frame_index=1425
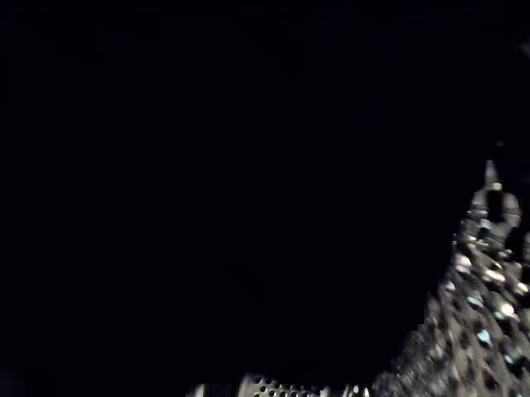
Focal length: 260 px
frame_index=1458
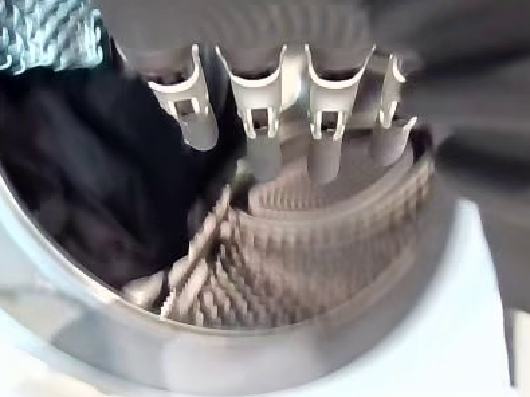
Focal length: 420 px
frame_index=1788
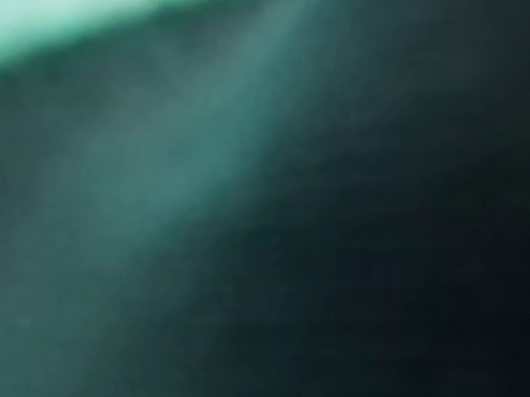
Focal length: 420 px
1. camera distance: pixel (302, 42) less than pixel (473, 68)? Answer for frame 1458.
Nope
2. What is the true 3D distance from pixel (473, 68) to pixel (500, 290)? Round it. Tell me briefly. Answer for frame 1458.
It's about 4cm.
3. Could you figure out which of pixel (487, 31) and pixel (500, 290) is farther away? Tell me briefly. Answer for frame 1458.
It's pixel (500, 290).
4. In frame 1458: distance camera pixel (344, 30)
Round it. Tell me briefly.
Maybe 7cm.
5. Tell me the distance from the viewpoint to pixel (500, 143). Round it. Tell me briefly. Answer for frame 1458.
6cm from the camera.
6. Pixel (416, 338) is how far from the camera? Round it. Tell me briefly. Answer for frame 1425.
Estimated at 8cm.
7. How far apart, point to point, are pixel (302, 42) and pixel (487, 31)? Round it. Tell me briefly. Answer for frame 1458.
Somewhere around 4cm.
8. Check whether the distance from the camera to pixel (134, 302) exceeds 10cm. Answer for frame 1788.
Nope
